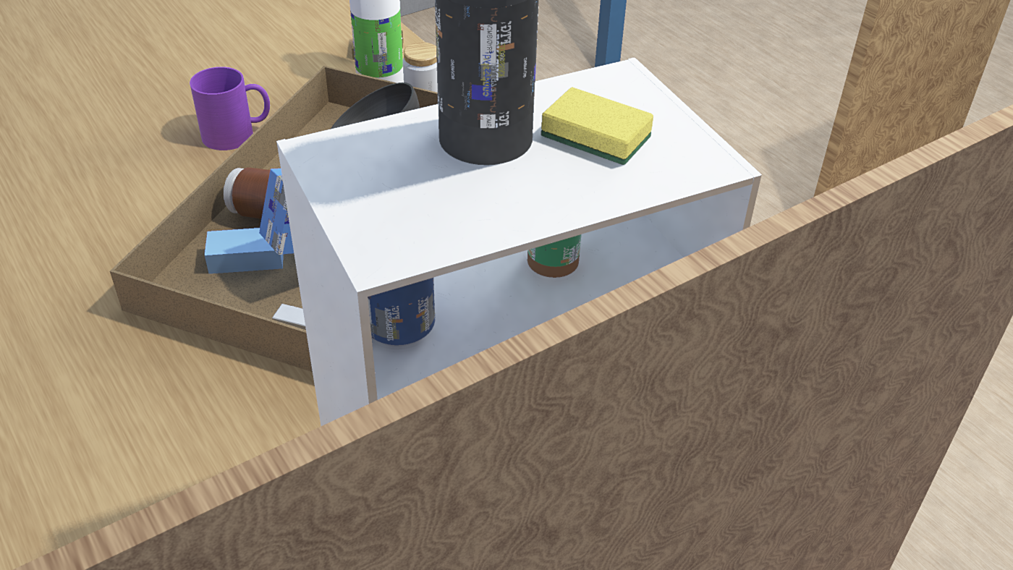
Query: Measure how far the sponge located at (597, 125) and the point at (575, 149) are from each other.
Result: 3 cm.
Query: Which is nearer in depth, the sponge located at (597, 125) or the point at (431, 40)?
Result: The sponge located at (597, 125).
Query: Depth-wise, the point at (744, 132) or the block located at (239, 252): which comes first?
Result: The block located at (239, 252).
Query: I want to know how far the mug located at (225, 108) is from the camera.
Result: 172 cm.
